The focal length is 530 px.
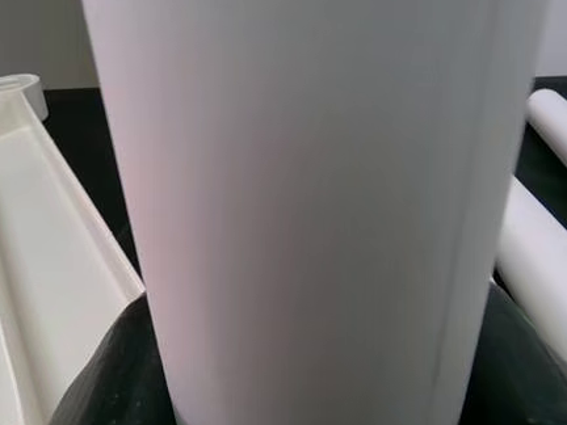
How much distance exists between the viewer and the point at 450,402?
0.189 ft

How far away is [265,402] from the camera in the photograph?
53 millimetres

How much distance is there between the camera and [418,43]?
0.157 feet

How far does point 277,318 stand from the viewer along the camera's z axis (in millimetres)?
51

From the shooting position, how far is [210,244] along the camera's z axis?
5.1 centimetres

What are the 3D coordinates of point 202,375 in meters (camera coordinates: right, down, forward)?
(-0.008, 0.017, 0.054)

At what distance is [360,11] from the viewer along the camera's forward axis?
0.149 feet

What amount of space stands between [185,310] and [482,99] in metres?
0.035

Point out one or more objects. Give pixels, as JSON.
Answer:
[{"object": "leg", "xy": [318, 198]}]

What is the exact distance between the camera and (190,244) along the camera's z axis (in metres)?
0.052

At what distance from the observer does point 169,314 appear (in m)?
0.054

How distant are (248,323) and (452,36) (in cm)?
3.2

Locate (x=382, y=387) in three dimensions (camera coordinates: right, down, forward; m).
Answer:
(0.010, 0.018, 0.053)
